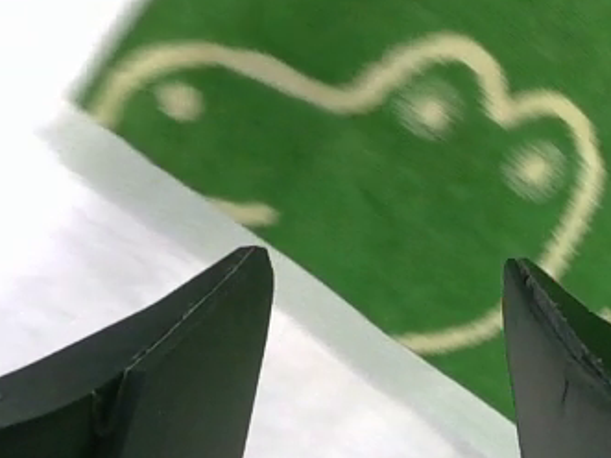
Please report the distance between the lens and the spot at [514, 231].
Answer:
25.4 centimetres.
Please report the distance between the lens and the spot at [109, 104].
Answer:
23.4 centimetres.
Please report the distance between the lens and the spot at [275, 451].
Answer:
27.7 centimetres.
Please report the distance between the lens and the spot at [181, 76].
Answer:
23.2 centimetres.
